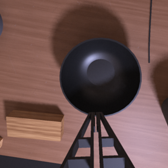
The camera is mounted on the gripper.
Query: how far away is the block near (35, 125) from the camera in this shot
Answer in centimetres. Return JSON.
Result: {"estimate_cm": 40.6}
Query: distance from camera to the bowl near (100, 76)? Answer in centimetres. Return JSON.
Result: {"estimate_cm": 38.4}
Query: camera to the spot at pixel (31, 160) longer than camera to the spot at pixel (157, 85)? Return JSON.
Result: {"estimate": true}
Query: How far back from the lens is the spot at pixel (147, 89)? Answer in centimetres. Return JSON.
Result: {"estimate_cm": 38.5}
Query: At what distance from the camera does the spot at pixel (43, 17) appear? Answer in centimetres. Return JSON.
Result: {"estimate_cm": 36.2}
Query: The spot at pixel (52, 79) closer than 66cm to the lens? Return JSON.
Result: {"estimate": true}
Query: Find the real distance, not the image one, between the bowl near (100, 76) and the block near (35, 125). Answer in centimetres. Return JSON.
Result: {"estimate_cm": 19.2}
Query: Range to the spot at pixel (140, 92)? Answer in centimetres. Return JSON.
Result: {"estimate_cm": 38.9}
